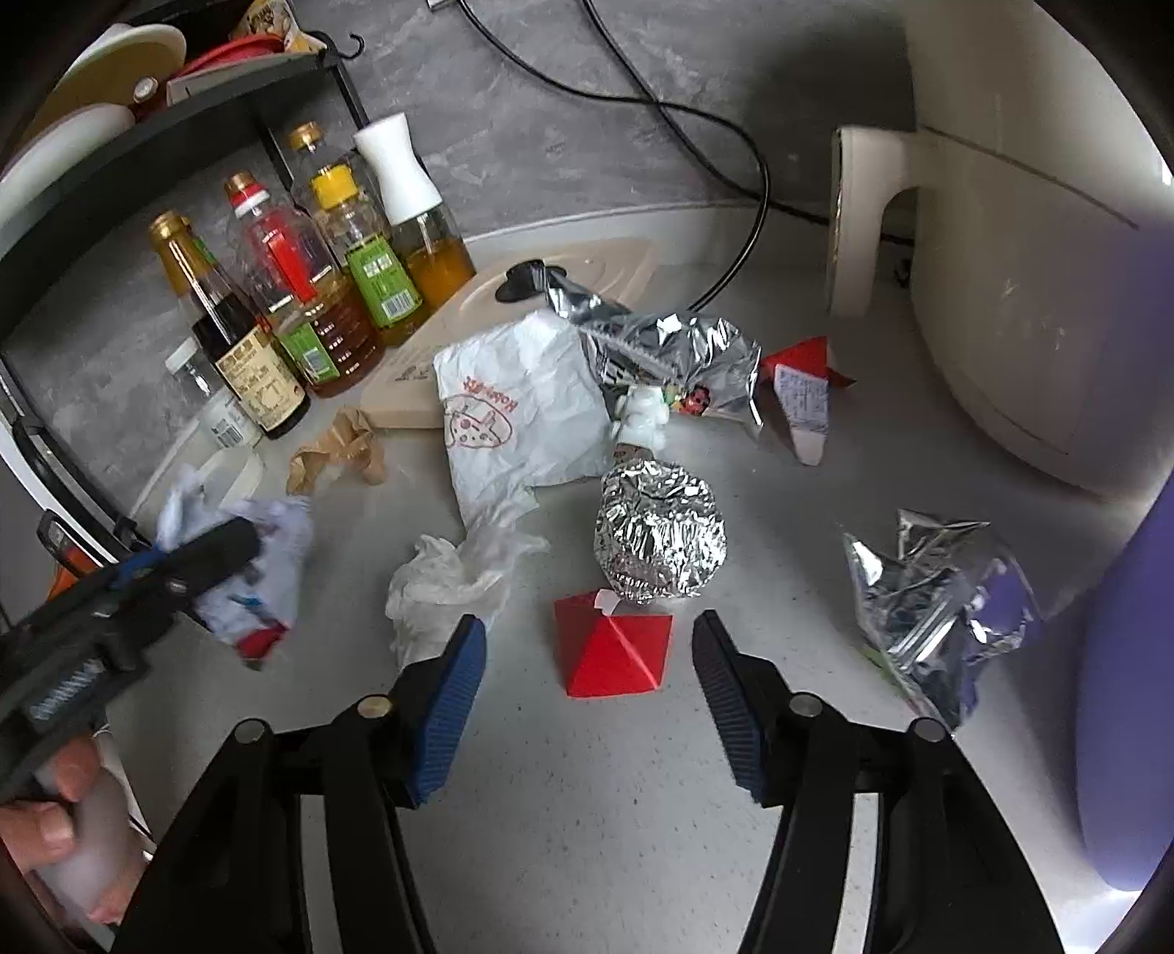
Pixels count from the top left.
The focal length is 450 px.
When the foil ball is pulled away from the foil wrapper, which side of the foil ball goes last, right or left?
a: right b: left
a
For an observer opposite the camera and looking at it, does the foil wrapper appear to the right of the red paper pyramid?
a: yes b: no
b
